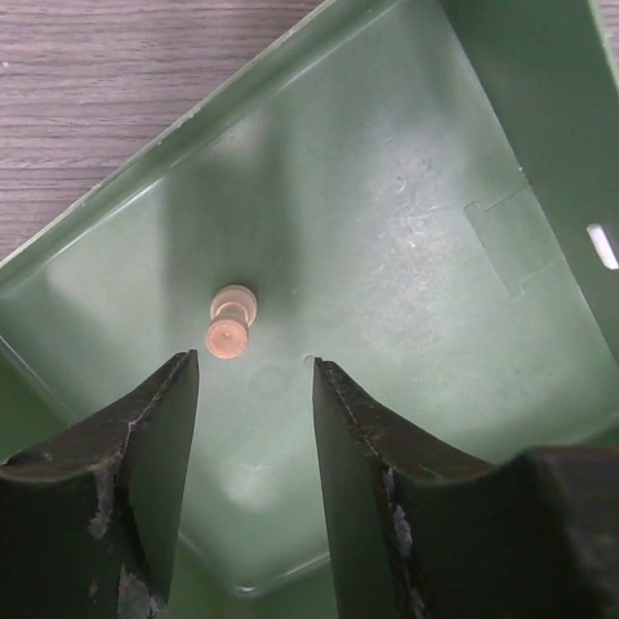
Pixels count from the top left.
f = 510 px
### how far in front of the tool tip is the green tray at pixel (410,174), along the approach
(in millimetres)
58 mm

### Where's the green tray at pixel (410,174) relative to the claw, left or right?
Right

